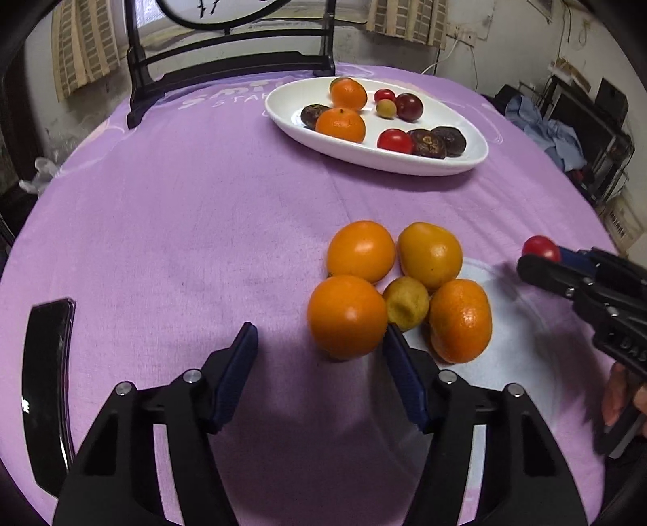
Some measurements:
Out of the spot at pixel (190, 378) and the spot at pixel (155, 324), which is closer in? It looks like the spot at pixel (190, 378) is nearer.
Which sits closer to the camera, the small dull yellow fruit at (405, 302) or the spot at pixel (184, 120), in this frame? The small dull yellow fruit at (405, 302) is closer.
The spot at pixel (148, 357) — depth? It's roughly 4 inches from the lens.
What's the depth of the spot at pixel (360, 189) in this frame? I'd estimate 7 inches.
How far away from the viewer does the spot at pixel (321, 314) sit? Depth: 4 inches.
Quick sanity check: the spot at pixel (227, 329) more than 10 inches out from the camera? no
Tell me the distance between the spot at pixel (184, 120) and the small dull yellow fruit at (405, 302). Best guess: 13 inches.
